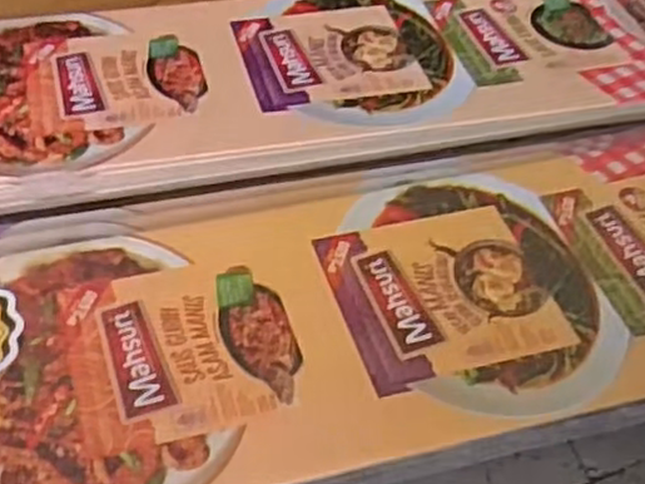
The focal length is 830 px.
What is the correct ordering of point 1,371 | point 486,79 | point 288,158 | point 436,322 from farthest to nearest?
point 486,79 → point 288,158 → point 436,322 → point 1,371

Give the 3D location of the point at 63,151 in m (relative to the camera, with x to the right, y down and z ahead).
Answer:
(-0.117, -0.041, 0.362)

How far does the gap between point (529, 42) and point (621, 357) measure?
7.32 inches

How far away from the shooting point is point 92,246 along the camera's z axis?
0.34 m

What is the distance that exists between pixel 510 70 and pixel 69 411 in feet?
0.91

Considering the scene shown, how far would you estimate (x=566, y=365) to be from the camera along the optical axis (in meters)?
0.34

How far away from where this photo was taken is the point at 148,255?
1.121 ft

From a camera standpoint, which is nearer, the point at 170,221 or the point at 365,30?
the point at 170,221

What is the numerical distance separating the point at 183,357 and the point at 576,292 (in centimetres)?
16.6

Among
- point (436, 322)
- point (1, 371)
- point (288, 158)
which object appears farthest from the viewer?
point (288, 158)

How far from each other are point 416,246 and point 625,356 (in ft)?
0.30

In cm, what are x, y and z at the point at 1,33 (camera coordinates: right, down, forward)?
(-16.8, -11.0, 41.4)

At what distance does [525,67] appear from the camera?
43.5 centimetres

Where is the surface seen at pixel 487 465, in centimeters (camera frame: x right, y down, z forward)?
(6.0, 8.3, 32.1)

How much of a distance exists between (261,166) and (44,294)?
4.58 inches

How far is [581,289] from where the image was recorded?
36.2 centimetres

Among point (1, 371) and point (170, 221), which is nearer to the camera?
point (1, 371)

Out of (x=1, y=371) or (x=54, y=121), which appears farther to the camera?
(x=54, y=121)

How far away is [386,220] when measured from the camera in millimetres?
374

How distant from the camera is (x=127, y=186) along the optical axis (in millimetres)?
364

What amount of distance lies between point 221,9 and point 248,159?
11.2cm

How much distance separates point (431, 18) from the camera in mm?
458

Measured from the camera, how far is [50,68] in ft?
1.31
